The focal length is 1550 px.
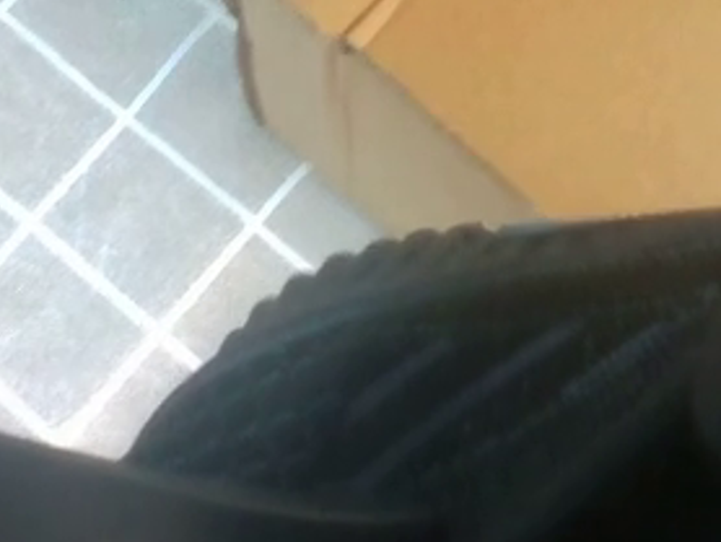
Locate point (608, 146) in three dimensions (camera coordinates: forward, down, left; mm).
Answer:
(412, -33, -65)

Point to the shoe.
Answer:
(514, 351)

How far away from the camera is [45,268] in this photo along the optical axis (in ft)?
1.377

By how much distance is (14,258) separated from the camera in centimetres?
42.0

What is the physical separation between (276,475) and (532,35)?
25.9cm

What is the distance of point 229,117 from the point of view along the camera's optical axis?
1.407 feet

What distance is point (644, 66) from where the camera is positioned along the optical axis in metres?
0.416

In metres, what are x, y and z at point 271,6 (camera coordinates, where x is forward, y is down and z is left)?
(0.313, -0.054, 0.018)

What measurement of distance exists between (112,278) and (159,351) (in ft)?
0.079

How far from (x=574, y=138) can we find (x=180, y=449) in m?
0.240

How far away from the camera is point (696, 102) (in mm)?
413

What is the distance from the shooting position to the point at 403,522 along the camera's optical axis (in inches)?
6.50

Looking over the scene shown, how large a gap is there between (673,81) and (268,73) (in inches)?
4.53

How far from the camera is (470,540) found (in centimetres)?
16.3

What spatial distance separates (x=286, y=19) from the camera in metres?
0.311
